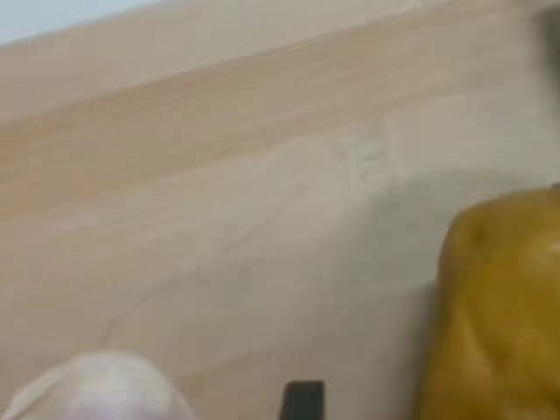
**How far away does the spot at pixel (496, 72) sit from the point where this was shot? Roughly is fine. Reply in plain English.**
Somewhere near 26 centimeters.

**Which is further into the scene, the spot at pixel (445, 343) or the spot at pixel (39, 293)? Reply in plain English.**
That's the spot at pixel (39, 293).

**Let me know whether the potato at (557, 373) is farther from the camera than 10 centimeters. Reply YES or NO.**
YES

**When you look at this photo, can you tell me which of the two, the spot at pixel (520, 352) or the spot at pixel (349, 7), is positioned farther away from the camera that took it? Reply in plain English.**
The spot at pixel (349, 7) lies farther out.

